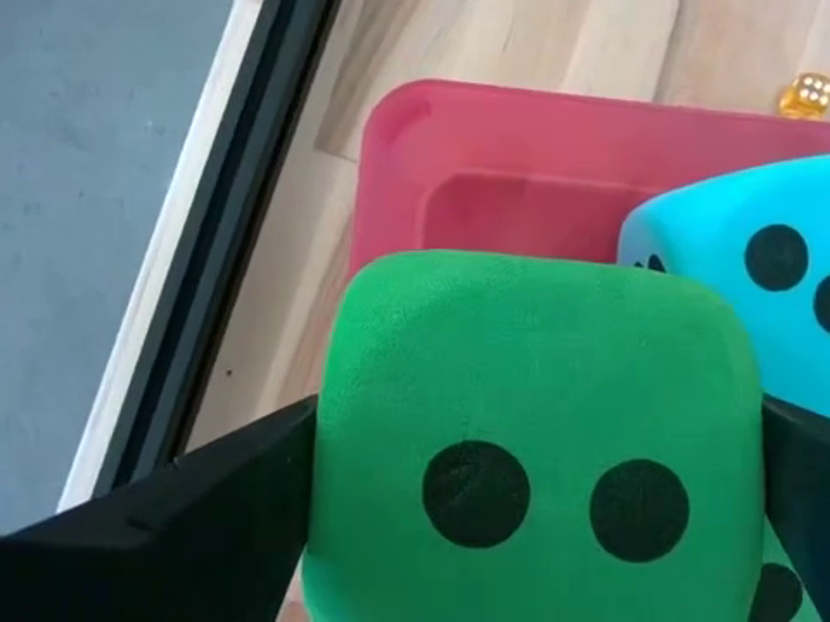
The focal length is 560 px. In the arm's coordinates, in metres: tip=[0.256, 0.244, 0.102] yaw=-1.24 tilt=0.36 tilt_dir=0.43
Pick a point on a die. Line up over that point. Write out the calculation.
Die: at (827, 239)
Spot straight below the gripper: (540, 413)
Error right in the image ≈ 0.075 m
Error up in the image ≈ 0.040 m
Image right, in the arm's axes = (cos(yaw), sin(yaw)) = (cos(-1.24), sin(-1.24)) = (0.325, -0.946)
Image up, in the arm's axes = (-sin(yaw), cos(yaw)) = (0.946, 0.325)
Move = error right · image right + error up · image up = 0.075 · (0.325, -0.946) + 0.040 · (0.946, 0.325) = (0.062, -0.058) m
Target = tip + move = (0.256, 0.244) + (0.062, -0.058) = (0.318, 0.186) m
Distance to move = √(0.062² + (-0.058)²) = 0.085 m
Lined up before moving (within 0.02 m)? 0.085 ≥ 0.02, so no
